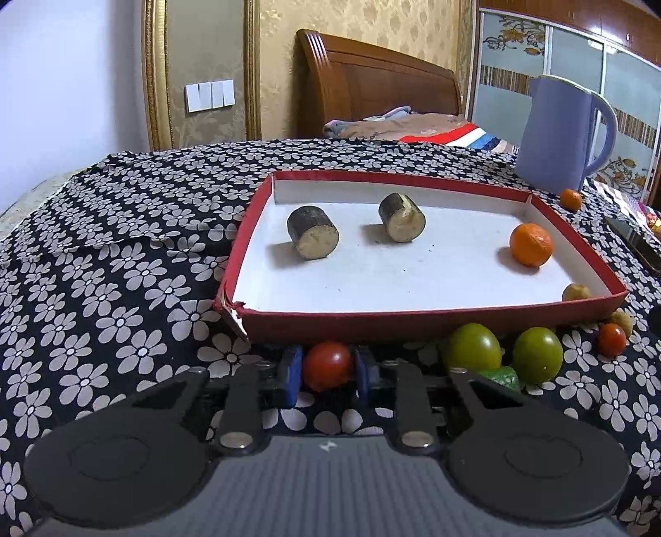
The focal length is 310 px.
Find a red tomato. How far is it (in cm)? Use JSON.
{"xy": [329, 364], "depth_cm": 13.1}
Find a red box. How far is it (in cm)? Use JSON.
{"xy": [413, 324], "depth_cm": 15.8}
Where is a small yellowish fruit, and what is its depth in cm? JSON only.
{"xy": [575, 292], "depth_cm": 18.9}
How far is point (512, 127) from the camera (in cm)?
274.8
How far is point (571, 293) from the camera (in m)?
0.192
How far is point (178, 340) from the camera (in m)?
0.172
